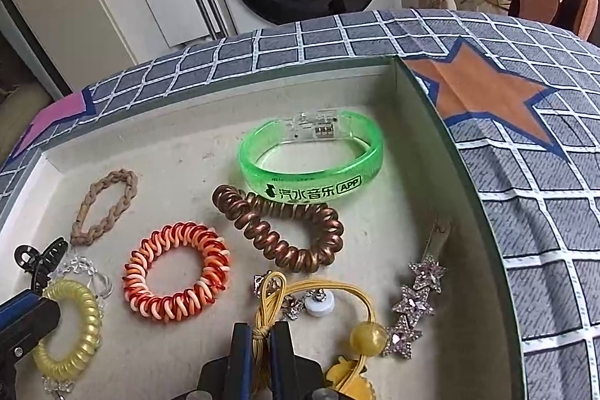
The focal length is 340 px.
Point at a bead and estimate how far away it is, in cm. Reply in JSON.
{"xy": [370, 335], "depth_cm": 11.3}
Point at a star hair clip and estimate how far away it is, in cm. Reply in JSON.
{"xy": [415, 306], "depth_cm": 11.8}
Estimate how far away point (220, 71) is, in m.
0.277
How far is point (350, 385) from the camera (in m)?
0.109
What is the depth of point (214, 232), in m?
0.157
